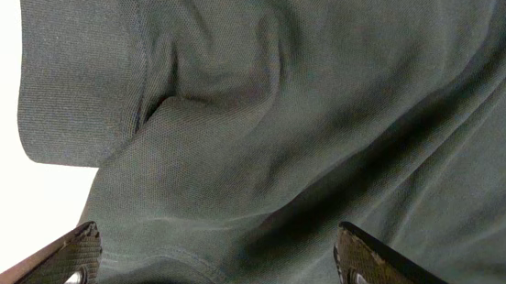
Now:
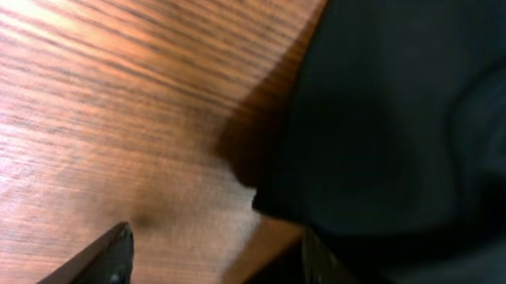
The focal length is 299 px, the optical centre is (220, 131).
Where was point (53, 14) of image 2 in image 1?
out of view
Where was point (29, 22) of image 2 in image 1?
out of view
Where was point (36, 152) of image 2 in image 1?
out of view
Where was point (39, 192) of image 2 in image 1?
out of view
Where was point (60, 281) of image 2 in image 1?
on the gripper
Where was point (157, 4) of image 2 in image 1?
out of view
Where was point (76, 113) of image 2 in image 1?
out of view
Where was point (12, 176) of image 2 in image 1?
out of view
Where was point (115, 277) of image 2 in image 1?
on the gripper
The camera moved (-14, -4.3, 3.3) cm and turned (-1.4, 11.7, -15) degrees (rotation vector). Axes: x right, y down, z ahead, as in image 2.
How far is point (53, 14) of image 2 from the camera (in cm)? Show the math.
Same point in image 1: out of view, so can't triangulate
Estimated depth ≈ 7.4 cm
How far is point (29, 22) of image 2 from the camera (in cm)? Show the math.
Same point in image 1: out of view, so can't triangulate
Estimated depth ≈ 7.3 cm
